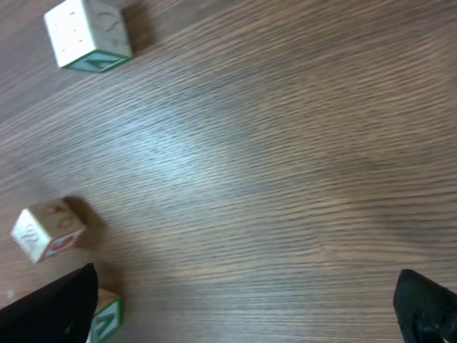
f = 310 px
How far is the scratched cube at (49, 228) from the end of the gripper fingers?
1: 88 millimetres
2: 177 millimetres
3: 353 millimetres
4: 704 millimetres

2

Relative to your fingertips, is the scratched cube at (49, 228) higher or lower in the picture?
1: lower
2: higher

2

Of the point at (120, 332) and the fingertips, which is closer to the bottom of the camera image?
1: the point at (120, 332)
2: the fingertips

1

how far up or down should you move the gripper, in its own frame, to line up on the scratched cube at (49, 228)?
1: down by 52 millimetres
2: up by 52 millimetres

1

